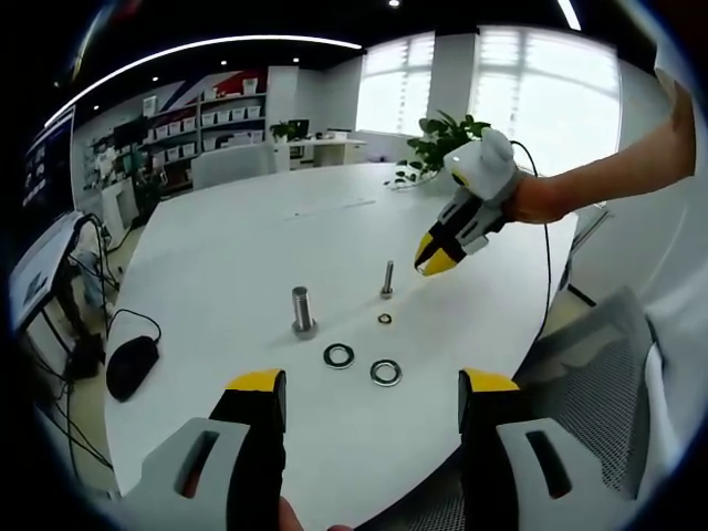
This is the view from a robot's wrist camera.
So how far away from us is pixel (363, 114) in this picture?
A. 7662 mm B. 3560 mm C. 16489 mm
B
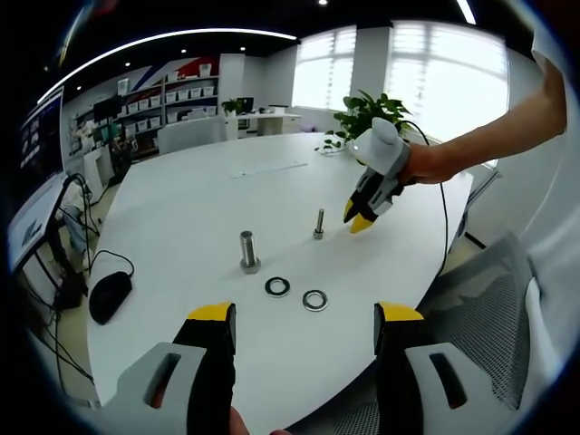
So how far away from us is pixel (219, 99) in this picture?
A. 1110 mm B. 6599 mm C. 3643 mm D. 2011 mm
C
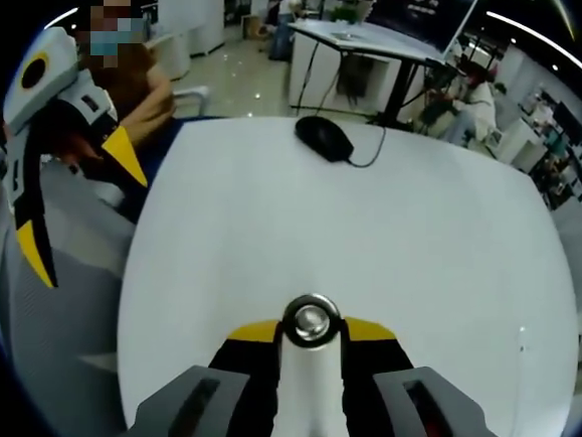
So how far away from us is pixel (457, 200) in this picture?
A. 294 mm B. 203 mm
A
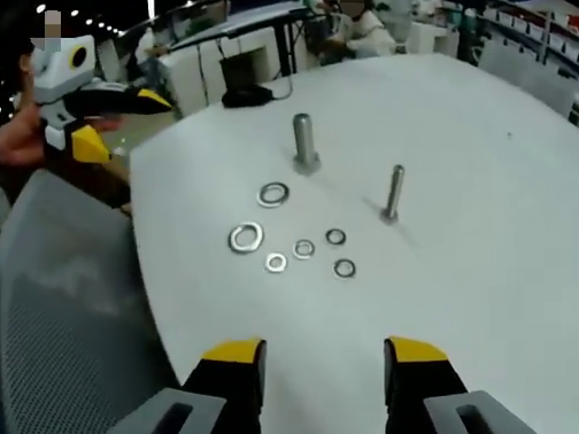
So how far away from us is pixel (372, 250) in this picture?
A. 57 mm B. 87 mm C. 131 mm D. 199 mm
D
